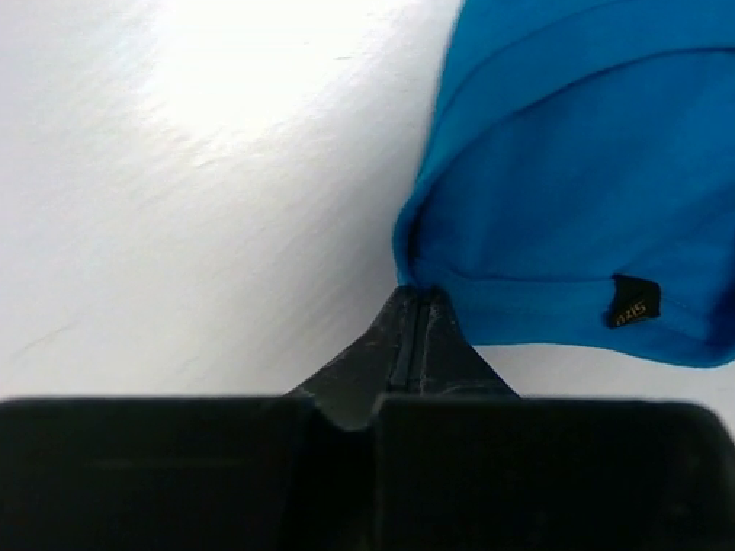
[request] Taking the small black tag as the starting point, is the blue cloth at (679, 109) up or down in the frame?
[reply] Up
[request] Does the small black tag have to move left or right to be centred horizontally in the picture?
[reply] Left
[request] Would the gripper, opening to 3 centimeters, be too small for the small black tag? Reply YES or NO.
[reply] NO
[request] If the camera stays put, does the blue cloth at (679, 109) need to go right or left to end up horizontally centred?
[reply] Left
